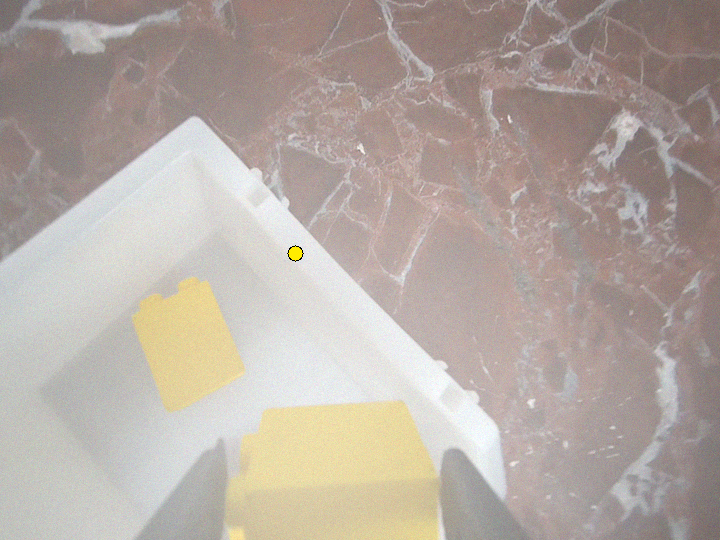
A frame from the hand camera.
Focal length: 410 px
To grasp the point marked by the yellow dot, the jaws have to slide left.
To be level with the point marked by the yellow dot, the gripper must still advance 2.3 in.
